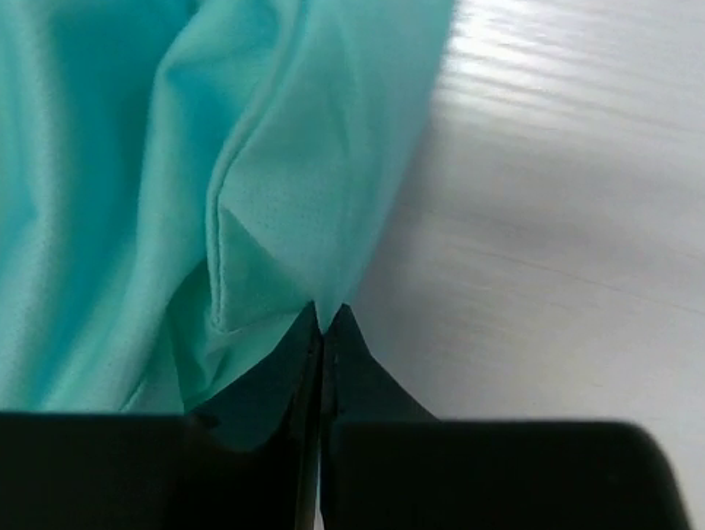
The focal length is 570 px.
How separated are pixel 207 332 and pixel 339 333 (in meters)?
0.050

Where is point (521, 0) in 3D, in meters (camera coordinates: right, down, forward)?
(0.041, -0.065, 0.138)

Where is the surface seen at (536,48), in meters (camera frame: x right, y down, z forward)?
(0.046, -0.054, 0.140)

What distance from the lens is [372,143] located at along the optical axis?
0.142 metres

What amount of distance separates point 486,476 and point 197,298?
13.2cm

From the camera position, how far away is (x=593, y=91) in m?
0.141

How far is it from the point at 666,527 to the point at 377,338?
0.133 meters

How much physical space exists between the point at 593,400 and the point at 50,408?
0.152m

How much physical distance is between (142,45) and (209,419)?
109 millimetres

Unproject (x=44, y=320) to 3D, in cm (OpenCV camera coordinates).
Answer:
(-8.1, 1.5, 14.9)

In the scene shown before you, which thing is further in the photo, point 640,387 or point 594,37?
point 640,387

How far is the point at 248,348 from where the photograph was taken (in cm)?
15.7

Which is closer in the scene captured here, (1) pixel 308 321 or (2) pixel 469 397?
(1) pixel 308 321

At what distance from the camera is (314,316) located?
133 mm

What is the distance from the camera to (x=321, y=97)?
136 mm

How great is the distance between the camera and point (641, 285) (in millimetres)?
152

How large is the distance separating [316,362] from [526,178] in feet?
0.258

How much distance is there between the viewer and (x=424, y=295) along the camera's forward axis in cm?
15.8

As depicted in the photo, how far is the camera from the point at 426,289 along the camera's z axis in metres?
0.158

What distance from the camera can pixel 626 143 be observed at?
0.144m
